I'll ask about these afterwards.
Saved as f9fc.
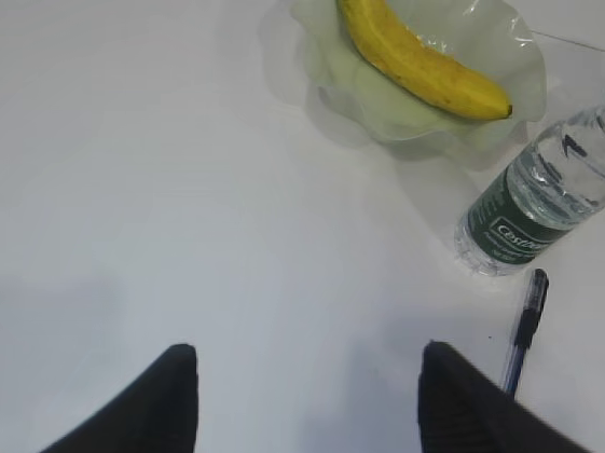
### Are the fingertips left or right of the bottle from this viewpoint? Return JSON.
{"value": "left"}

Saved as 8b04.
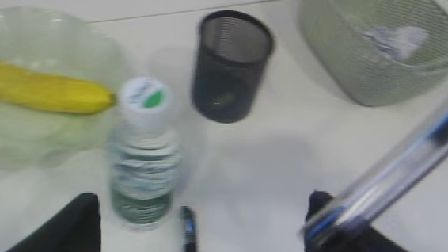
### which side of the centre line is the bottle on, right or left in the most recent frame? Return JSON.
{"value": "left"}

